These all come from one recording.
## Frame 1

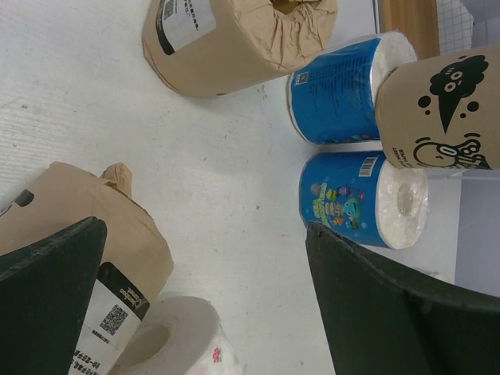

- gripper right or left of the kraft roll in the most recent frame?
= left
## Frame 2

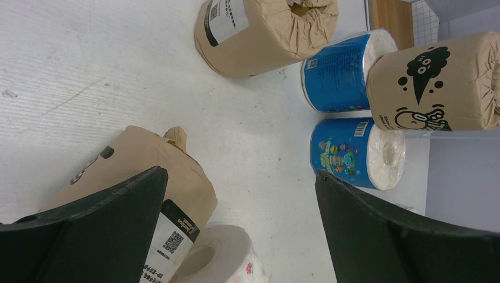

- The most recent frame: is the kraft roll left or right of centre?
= right
